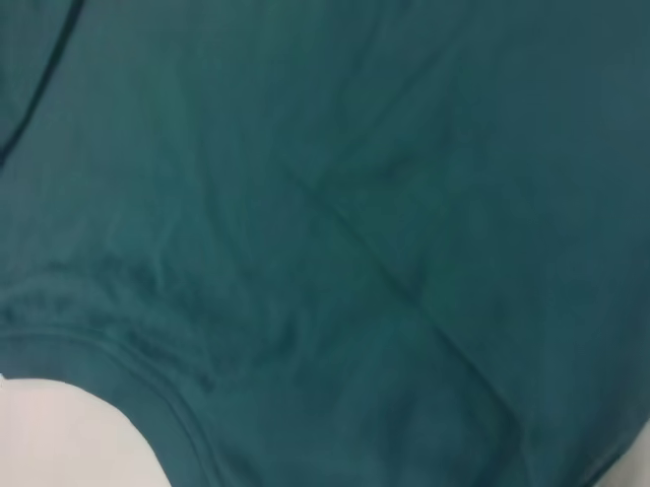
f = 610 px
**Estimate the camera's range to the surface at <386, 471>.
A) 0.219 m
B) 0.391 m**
A

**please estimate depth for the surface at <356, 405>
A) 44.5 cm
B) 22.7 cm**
B

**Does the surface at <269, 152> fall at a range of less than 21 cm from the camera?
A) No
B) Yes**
A

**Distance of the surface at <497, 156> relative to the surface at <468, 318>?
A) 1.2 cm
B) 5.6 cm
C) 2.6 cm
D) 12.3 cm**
B

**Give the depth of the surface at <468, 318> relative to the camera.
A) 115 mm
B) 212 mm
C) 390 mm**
B

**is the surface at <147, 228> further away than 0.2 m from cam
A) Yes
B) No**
A

